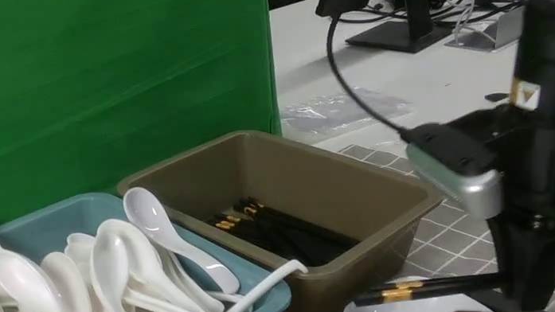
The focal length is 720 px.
Estimate the camera's range to the surface at column 239, row 21. Report lengths in cm. No need to be exact. Spell it out.
Answer:
ninety-one centimetres
Report the point-to-point distance between the surface at column 239, row 21 and the surface at column 154, row 212. Report lengths in cm. No need to be exact. Spell it out.
Answer:
thirty-two centimetres
The surface at column 484, row 181 — depth? Report lengths in cm. No need to be exact. Spell it out.
Answer:
forty-six centimetres
Report the depth value at the surface at column 467, row 266. Report lengths in cm. No need to be exact. Spell it out.
Answer:
eighty centimetres
What depth does the camera see the surface at column 261, row 90 at? Report lengths in cm. No need to be exact. Spell it out.
Answer:
ninety-eight centimetres
Which of the surface at column 154, row 212 and the surface at column 494, row 37 is at the front, depth-wise?
Answer:
the surface at column 154, row 212
Find the distance between the surface at column 491, row 280 and the camera. Report lengths in cm. No need to be exact. Spell it out.
Answer:
fifty-four centimetres
Please determine how far apart the surface at column 491, row 280 and the surface at column 467, row 266 are. Report lengths in cm. No need to be exact. Spell it out.
Answer:
twenty-six centimetres
